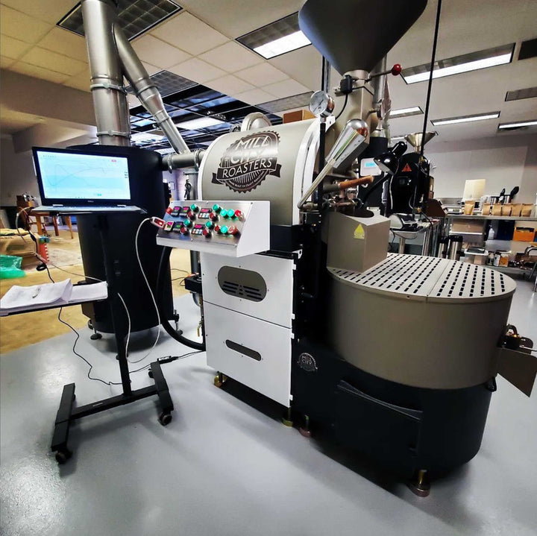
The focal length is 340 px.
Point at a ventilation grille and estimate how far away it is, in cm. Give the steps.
Location: (429, 277)
Edges: (330, 270), (514, 285)
Size in the image = √((514 − 330)² + (285 − 270)²) = 185 px
Real size ≈ 70.1 cm
Depth = focal length × real size ÷ size in the image = 340 × 70.1 ÷ 185 = 128.8 cm
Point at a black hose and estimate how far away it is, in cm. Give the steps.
Location: (161, 310)
Edges: (162, 247), (189, 347)
Size in the image = √((189 − 162)² + (347 − 247)²) = 104 px
Real size ≈ 56.2 cm
Depth = focal length × real size ÷ size in the image = 340 × 56.2 ÷ 104 = 183.7 cm
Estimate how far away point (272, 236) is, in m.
1.34
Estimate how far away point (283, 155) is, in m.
1.32
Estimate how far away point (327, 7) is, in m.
1.16
